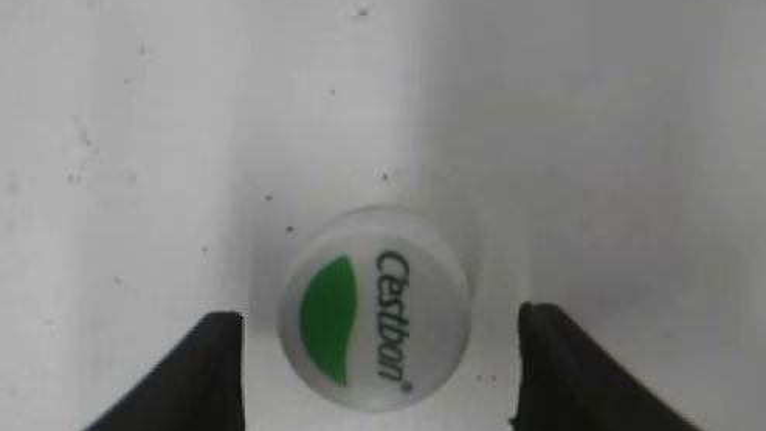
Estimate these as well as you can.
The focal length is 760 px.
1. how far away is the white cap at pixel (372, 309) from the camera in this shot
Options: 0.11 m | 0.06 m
0.11 m
